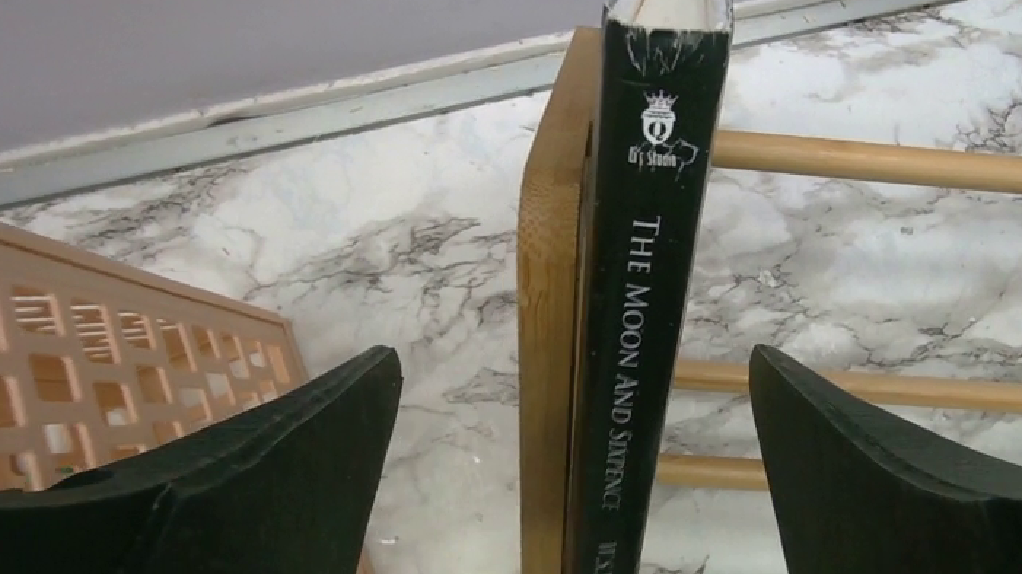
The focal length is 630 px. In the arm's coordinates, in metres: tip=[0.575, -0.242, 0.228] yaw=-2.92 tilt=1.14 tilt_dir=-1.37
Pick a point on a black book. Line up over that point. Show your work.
Black book: pixel (639, 287)
Going straight down, the gripper lands at: (573, 359)
Error right in the picture ≈ 0.010 m
Error up in the picture ≈ 0.004 m
Picture right, in the arm's axes = (cos(yaw), sin(yaw)) = (cos(-2.92), sin(-2.92)) = (-0.976, -0.220)
Picture up, in the arm's axes = (-sin(yaw), cos(yaw)) = (0.220, -0.976)
Move = error right × picture right + error up × picture up = 0.010 × (-0.976, -0.220) + 0.004 × (0.220, -0.976) = (-0.009, -0.006) m
New position = tip + move = (0.575, -0.242) + (-0.009, -0.006) = (0.566, -0.248) m
Distance to move = √((-0.009)² + (-0.006)²) = 0.011 m
Already lined up (within 0.02 m)? 0.011 < 0.02, so yes
